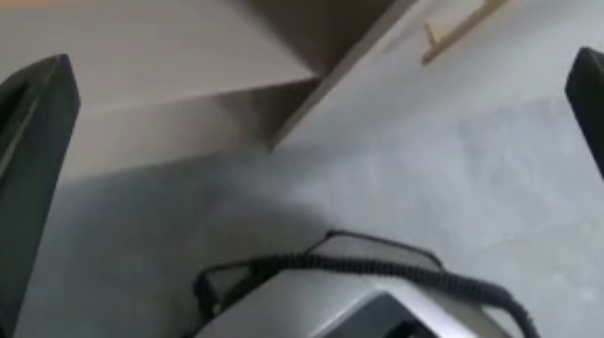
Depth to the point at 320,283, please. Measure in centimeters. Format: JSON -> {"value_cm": 90.0}
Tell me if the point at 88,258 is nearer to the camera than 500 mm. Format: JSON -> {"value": false}
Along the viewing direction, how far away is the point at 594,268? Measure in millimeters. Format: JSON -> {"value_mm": 1356}
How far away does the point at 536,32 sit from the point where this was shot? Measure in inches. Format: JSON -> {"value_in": 28.5}
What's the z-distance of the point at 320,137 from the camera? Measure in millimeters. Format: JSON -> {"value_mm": 1072}
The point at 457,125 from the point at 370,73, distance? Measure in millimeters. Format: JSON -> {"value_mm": 600}
